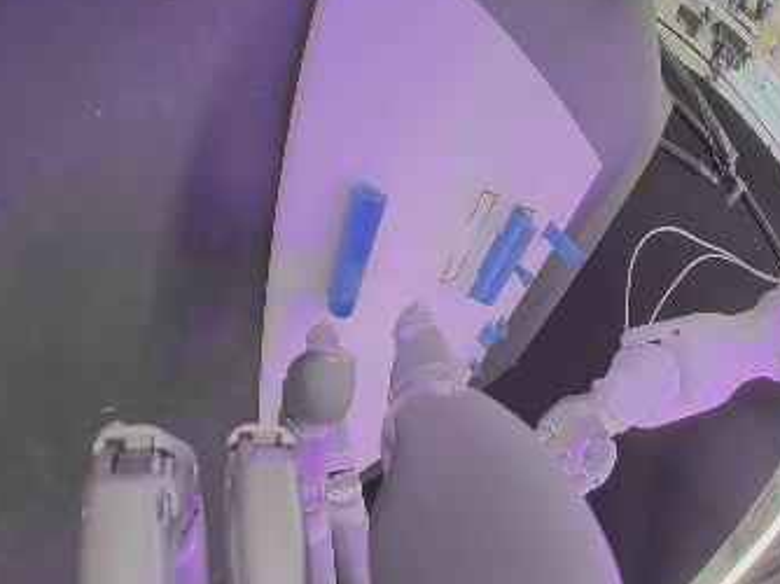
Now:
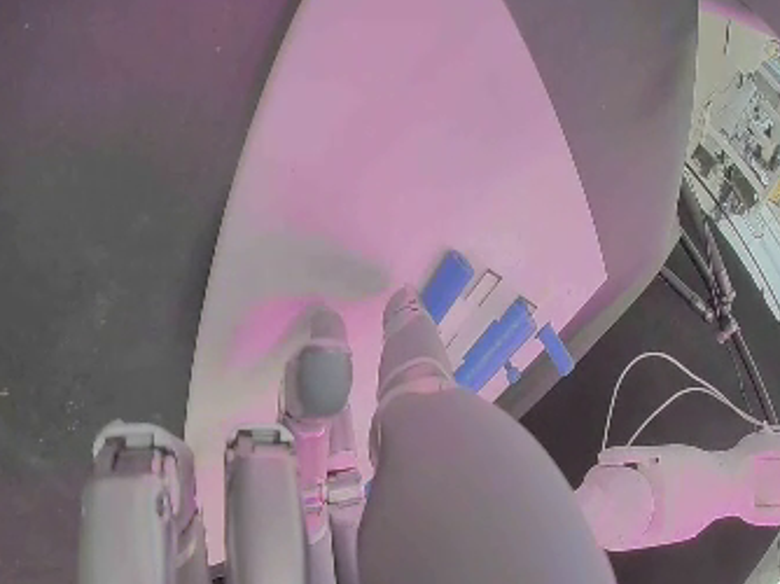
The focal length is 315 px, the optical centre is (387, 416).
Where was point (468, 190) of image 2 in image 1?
[457, 134]
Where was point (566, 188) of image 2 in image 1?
[542, 102]
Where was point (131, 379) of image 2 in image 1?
[215, 364]
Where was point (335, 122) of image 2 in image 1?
[348, 121]
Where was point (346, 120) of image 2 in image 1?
[356, 116]
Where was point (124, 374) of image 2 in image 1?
[209, 362]
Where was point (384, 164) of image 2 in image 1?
[388, 138]
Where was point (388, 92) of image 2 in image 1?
[383, 84]
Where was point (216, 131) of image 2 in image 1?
[262, 155]
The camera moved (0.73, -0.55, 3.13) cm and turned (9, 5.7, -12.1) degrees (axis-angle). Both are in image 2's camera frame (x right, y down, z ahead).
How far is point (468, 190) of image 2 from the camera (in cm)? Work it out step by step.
Same point in image 1: (457, 134)
Lens distortion: too large to triangulate
Depth by eye ≈ 11.5 cm
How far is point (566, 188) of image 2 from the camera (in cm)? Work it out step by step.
Same point in image 1: (542, 102)
Lens distortion: too large to triangulate
Depth by eye ≈ 14.5 cm
